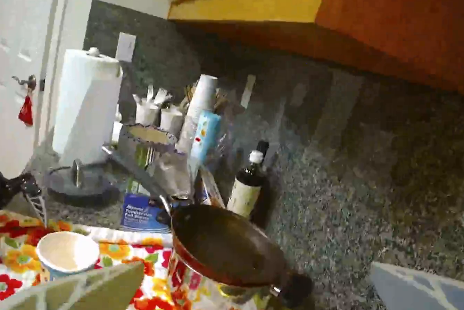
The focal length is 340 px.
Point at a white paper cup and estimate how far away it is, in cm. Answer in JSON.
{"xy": [64, 253], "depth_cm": 49.2}
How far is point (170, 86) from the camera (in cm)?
152.0
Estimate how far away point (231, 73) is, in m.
1.40
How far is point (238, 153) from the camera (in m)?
1.18
